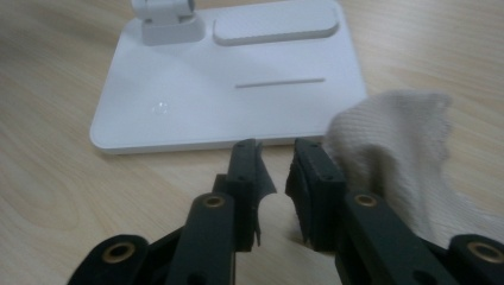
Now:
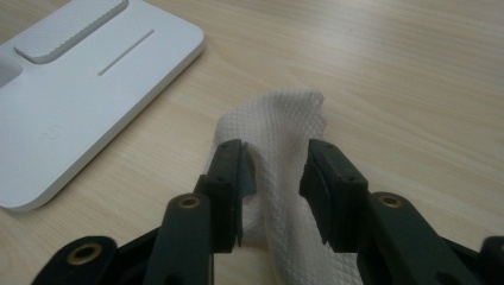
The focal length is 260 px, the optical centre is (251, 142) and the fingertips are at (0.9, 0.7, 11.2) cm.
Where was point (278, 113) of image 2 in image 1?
[399, 114]
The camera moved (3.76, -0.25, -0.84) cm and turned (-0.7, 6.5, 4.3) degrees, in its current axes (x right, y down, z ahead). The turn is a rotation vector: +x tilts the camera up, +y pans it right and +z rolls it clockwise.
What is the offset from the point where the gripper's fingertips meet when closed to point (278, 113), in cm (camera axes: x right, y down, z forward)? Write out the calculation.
Match in image 1: (399, 114)
Lens distortion: small
With the camera's turn undone = (399, 114) rotated by (0.7, -6.5, -4.3) degrees = (360, 103)
Shift in x = 360 - 278 = 82 px
Pixels from centre = 360 - 251 = 109 px
Depth = (focal length · move right - pixels from centre · move ahead) / shift = (260 · 3.76 - 109 · (-0.84)) / 82 = (977.6 - (-91.56)) / 82 = 1069.16 / 82 = 13.0 cm
Right of the camera = (x - centre x) · depth / focal length = (278 - 251) · 13.0 / 260 = 1.4 cm
Down from the camera = (y - centre y) · depth / focal length = (113 - 142) · 13.0 / 260 = -1.4 cm
From the fingertips = (right, down, depth) - fingertips = (1.4, -1.4, 13.0) - (0.9, 0.7, 11.2) = (0.5, -2.1, 1.8) cm
Would the fingertips close on that exact spot? no
